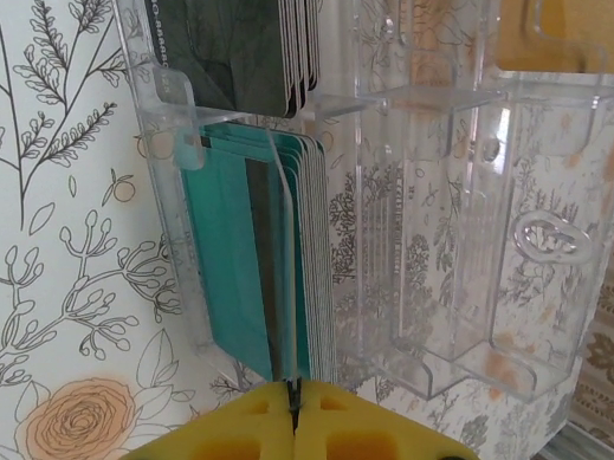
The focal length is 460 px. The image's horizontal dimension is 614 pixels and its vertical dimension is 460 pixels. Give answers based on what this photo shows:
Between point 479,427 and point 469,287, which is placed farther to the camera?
point 479,427

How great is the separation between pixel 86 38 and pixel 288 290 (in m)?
0.09

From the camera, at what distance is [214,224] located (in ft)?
0.50

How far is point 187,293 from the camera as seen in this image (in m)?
0.17

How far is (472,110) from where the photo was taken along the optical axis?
242 mm

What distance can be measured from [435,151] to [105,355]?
0.578ft

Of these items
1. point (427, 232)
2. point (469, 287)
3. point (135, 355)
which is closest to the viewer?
point (135, 355)

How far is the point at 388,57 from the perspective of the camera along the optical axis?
19.5 centimetres

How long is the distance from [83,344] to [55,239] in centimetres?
4.1

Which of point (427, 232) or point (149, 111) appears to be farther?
point (427, 232)

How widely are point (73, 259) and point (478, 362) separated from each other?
0.30 metres

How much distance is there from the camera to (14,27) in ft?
0.38

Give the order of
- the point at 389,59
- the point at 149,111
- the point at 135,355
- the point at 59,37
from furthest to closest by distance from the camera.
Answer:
the point at 389,59 → the point at 135,355 → the point at 149,111 → the point at 59,37

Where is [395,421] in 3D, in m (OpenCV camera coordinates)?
(0.014, 0.030, 0.074)

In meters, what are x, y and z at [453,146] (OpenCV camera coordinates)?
(0.076, -0.043, 0.242)

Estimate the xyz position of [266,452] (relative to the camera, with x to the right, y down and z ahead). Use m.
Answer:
(-0.006, 0.032, 0.066)

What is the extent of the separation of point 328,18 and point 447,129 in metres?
0.09

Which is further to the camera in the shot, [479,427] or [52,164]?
[479,427]

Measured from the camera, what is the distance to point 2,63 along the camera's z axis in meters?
0.12

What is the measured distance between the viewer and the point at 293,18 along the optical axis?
0.10 metres

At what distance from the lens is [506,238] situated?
309mm

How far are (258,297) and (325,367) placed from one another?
32 millimetres

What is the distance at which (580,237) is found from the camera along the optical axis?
15.12 inches
